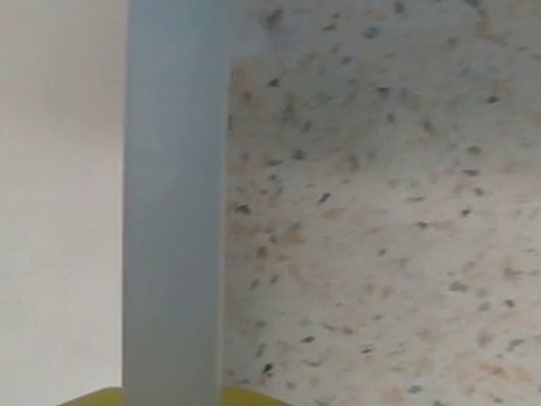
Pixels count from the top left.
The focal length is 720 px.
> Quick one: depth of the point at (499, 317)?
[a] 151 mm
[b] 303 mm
a
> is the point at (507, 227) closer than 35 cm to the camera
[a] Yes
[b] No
a
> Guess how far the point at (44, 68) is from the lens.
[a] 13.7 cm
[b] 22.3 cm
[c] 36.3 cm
a
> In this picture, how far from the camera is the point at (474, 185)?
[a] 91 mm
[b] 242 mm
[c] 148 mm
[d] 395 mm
c
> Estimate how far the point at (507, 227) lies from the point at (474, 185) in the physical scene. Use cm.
1.0 cm
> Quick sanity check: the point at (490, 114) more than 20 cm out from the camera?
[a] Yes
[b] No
b
